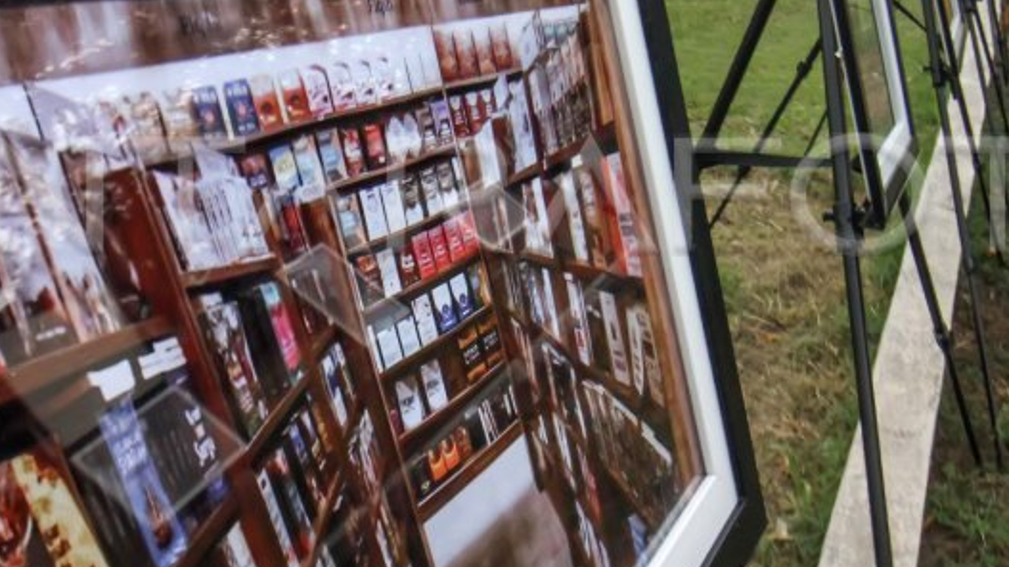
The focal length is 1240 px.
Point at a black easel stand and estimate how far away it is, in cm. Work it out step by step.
Pixel: (764, 158)
Edges: (745, 25), (1004, 462)
Apparent size = √((1004 - 745)² + (462 - 25)²) = 508 px
Physical size ≈ 50.5 cm
Distance from the camera = focal length × physical size / apparent size = 1240 × 50.5 / 508 = 123.3 cm
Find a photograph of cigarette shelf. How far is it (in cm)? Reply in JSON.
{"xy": [581, 305], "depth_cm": 87.2}
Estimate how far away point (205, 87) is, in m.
0.65
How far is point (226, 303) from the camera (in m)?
0.65
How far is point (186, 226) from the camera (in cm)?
63.5
